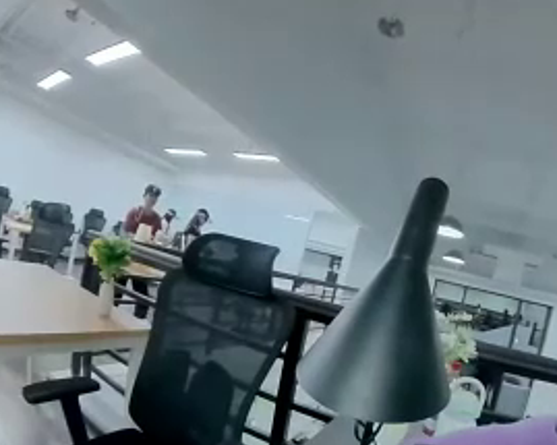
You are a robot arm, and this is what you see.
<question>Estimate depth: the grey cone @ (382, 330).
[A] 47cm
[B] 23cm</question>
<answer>B</answer>
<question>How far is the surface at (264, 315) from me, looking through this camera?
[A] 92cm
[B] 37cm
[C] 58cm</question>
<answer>A</answer>
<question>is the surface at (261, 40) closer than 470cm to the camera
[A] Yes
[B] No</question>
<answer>A</answer>
